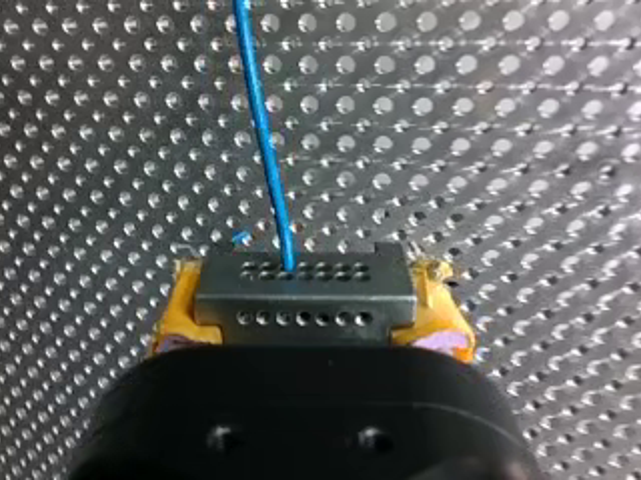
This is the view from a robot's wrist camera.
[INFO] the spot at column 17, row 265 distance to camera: 41.9 cm.
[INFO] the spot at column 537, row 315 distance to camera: 33.7 cm.
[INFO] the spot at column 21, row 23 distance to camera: 35.5 cm.
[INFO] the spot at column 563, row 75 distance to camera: 29.5 cm.
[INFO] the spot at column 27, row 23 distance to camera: 35.4 cm.
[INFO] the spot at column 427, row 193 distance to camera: 32.9 cm.
